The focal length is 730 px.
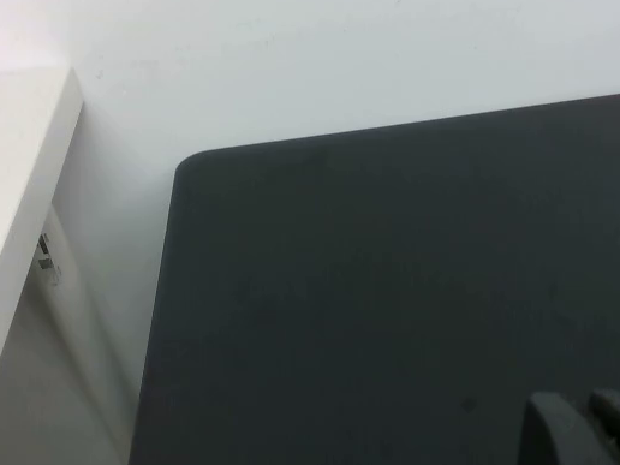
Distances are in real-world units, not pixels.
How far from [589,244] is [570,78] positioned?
20.8 cm

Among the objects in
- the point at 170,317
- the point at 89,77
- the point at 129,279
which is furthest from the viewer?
the point at 129,279

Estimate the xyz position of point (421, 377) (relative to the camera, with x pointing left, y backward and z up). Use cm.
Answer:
(-6.6, -43.4, -8.7)

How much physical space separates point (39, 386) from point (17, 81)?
30.9cm

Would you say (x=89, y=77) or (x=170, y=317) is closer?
(x=170, y=317)

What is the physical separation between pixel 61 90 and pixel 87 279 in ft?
0.67

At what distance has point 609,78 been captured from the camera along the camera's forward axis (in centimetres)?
66.9

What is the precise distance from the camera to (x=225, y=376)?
0.45m

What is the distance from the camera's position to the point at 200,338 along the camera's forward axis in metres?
0.47

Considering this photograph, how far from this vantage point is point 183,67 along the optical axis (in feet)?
1.99

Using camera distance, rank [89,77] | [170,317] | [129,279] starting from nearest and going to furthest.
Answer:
[170,317], [89,77], [129,279]

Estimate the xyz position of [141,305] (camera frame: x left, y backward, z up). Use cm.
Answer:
(17.3, -74.5, -7.5)

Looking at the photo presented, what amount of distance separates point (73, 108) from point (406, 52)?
280mm

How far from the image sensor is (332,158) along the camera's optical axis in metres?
0.64

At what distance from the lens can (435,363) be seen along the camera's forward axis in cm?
44.1

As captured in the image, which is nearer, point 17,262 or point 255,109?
point 17,262

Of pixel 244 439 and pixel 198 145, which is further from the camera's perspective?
pixel 198 145

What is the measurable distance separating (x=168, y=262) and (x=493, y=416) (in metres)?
0.26

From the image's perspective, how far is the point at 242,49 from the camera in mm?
606

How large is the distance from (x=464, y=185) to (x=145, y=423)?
311 millimetres

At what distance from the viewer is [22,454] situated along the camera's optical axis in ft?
2.60

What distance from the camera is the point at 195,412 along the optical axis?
426mm

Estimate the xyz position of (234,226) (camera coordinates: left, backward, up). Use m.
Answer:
(0.058, -0.567, 0.005)
